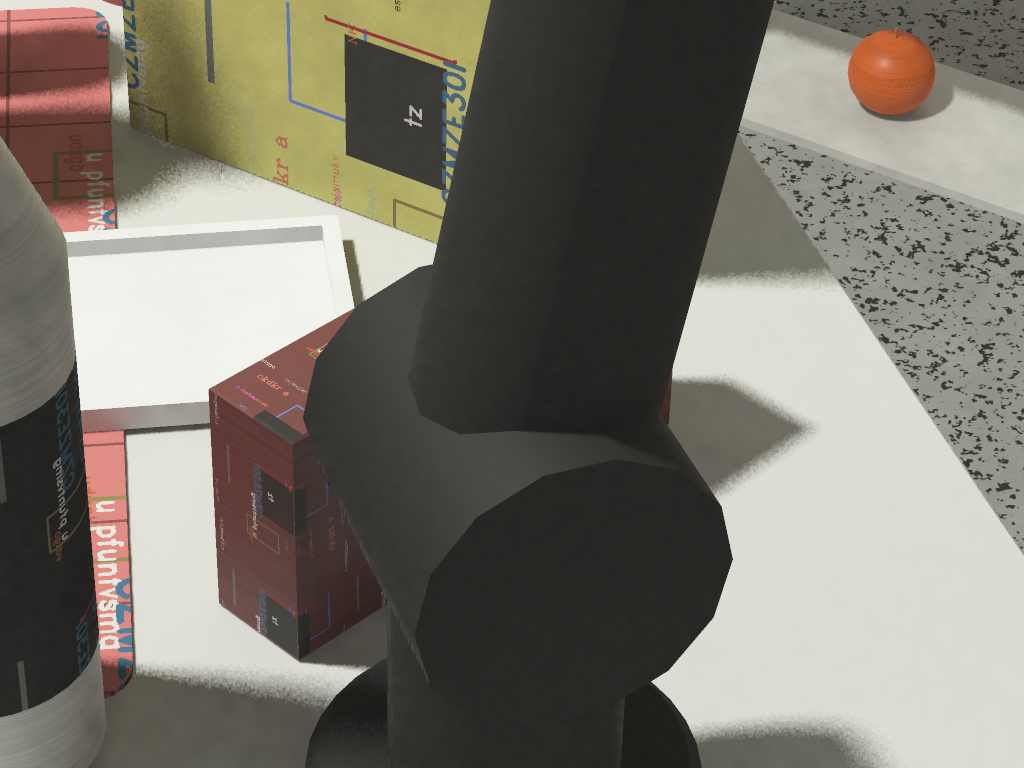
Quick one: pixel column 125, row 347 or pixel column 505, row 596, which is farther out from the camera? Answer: Pixel column 125, row 347.
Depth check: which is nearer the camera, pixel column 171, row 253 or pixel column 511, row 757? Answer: Pixel column 511, row 757.
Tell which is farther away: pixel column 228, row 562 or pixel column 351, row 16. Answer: Pixel column 351, row 16.
